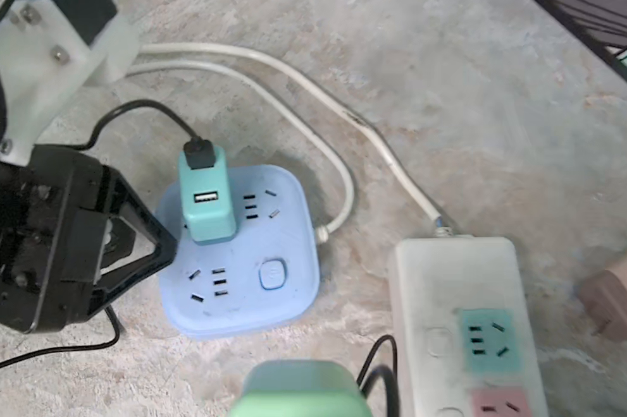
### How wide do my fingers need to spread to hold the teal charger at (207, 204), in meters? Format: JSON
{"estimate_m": 0.025}

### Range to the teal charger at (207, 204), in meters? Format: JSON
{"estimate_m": 0.221}

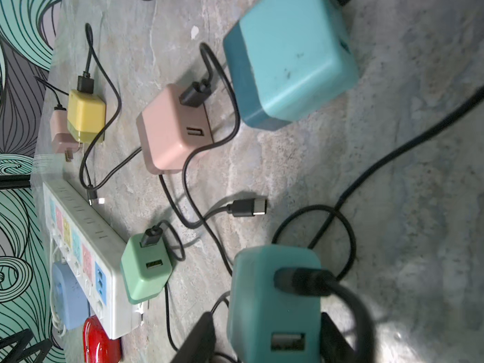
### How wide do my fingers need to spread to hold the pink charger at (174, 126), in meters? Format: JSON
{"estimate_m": 0.048}

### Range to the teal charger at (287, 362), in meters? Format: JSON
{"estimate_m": 0.072}

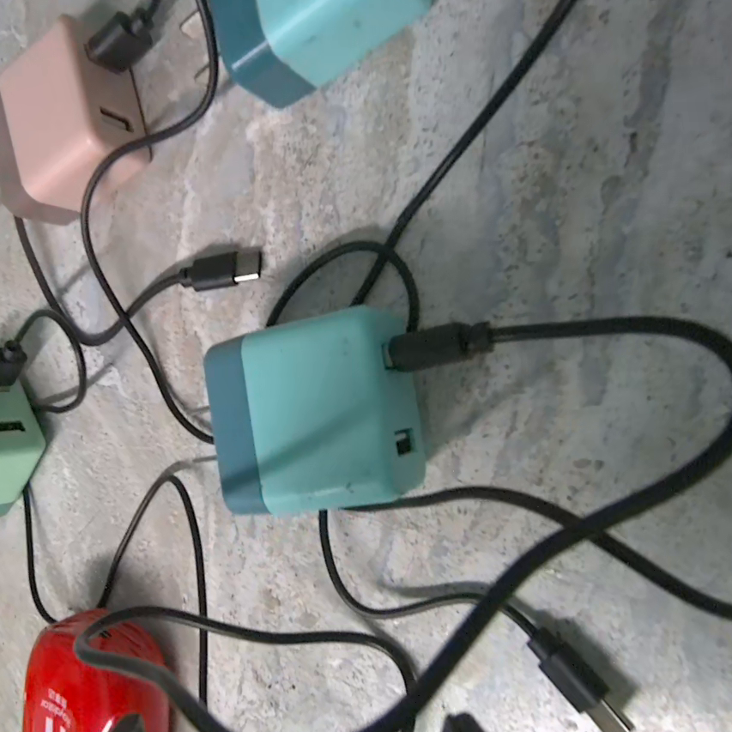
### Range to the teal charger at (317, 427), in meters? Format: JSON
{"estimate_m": 0.127}

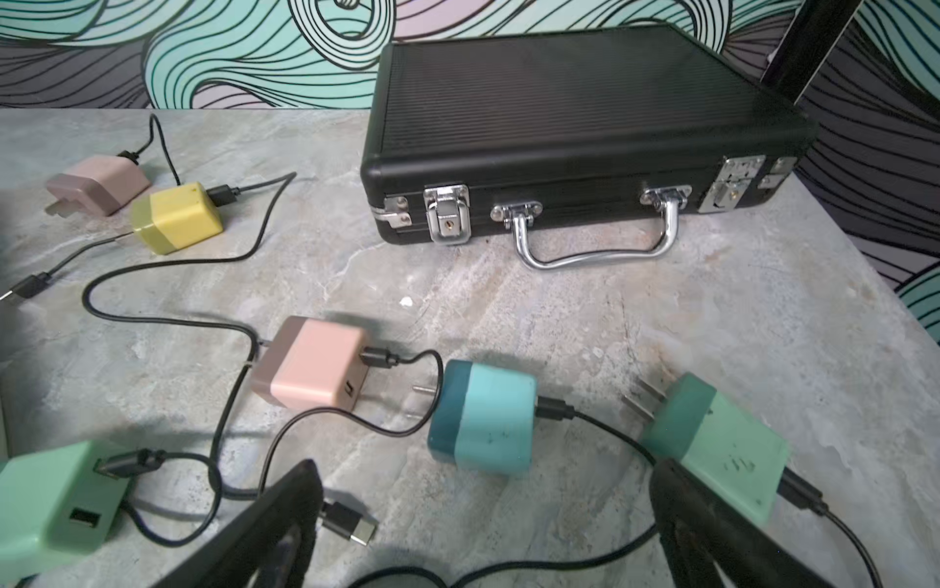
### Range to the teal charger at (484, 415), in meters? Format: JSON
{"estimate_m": 0.144}

